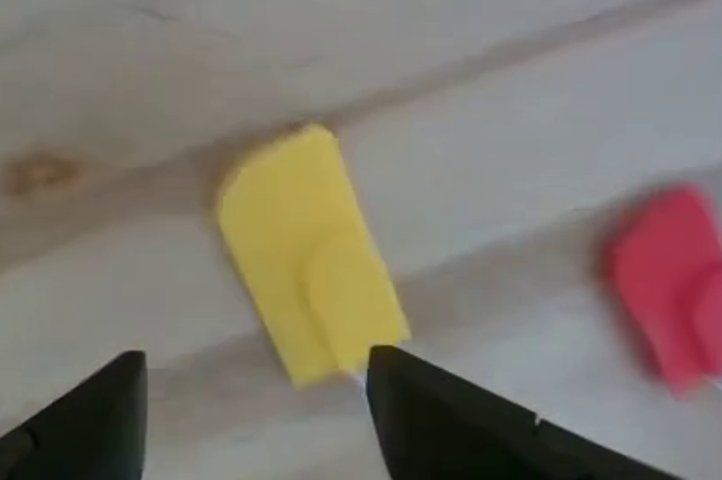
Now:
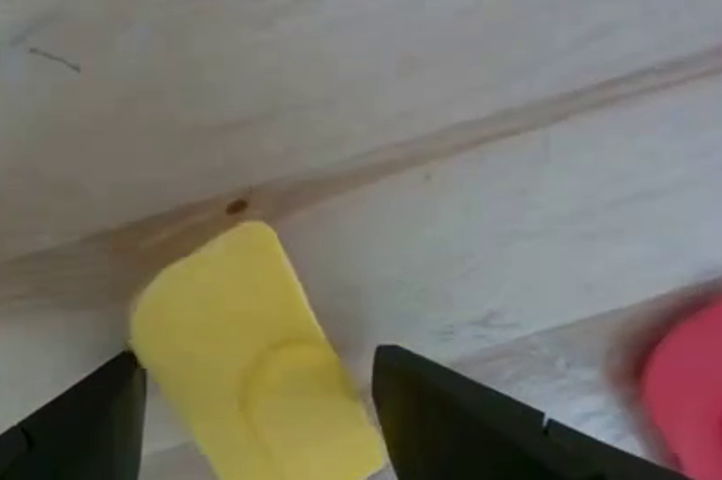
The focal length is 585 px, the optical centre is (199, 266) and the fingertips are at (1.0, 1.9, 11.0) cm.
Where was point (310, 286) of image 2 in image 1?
[356, 184]
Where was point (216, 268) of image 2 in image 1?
[286, 166]
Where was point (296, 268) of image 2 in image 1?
[347, 167]
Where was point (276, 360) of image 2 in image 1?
[327, 248]
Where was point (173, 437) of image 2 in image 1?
[248, 321]
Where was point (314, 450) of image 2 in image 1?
[357, 321]
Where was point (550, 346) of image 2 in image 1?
[536, 244]
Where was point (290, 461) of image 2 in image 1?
[339, 331]
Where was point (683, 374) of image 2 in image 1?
[642, 262]
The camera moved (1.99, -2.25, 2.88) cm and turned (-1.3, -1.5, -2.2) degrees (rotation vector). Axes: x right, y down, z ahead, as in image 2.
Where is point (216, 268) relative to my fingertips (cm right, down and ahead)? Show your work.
Match in image 1: (286, 166)
Lens distortion: small
Without the rotation = (286, 166) rotated by (1.3, 1.5, 2.2) degrees = (306, 156)
Parallax in y = 156 − 268 = -112 px
Pixels from centre = 156 − 266 = -110 px
Depth = (focal length × move down − pixels from centre × move ahead) ÷ parallax = (585 × (-2.25) − (-110) × 2.88) ÷ (-112) = (-1316.25 − (-316.8)) ÷ (-112) = -999.45 ÷ (-112) = 8.9 cm
Right of the camera = (x − centre x) × depth ÷ focal length = (216 − 199) × 8.9 ÷ 585 = 0.3 cm
Down from the camera = (y − centre y) × depth ÷ focal length = (268 − 266) × 8.9 ÷ 585 = 0.0 cm
From the fingertips = (right, down, depth) − fingertips = (0.3, 0.0, 8.9) − (1.0, 1.9, 11.0) = (-0.7, -1.9, -2.1) cm
Is that point where the fingertips would close? no
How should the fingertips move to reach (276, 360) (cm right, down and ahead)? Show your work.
Match in image 1: (327, 248)
Lens distortion: small
Without the rotation = (327, 248) rotated by (1.3, 1.5, 2.2) degrees = (344, 240)
Parallax in y = 240 − 360 = -120 px
Pixels from centre = 240 − 266 = -26 px
Depth = (focal length × move down − pixels from centre × move ahead) ÷ parallax = (585 × (-2.25) − (-26) × 2.88) ÷ (-120) = (-1316.25 − (-74.88)) ÷ (-120) = -1241.37 ÷ (-120) = 10.3 cm
Right of the camera = (x − centre x) × depth ÷ focal length = (276 − 199) × 10.3 ÷ 585 = 1.4 cm
Down from the camera = (y − centre y) × depth ÷ focal length = (360 − 266) × 10.3 ÷ 585 = 1.7 cm
From the fingertips = (right, down, depth) − fingertips = (1.4, 1.7, 10.3) − (1.0, 1.9, 11.0) = (0.4, -0.2, -0.7) cm
Is that point where the fingertips would close? yes
